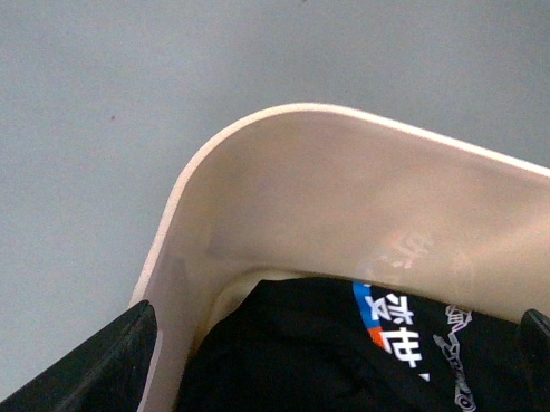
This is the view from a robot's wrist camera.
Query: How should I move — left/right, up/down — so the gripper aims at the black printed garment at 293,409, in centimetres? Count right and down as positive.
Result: [-0.9, 16.8]
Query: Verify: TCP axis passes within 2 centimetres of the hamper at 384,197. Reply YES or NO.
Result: NO.
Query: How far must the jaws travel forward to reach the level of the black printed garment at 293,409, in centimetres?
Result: 11.1
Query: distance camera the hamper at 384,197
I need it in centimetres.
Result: 20.2
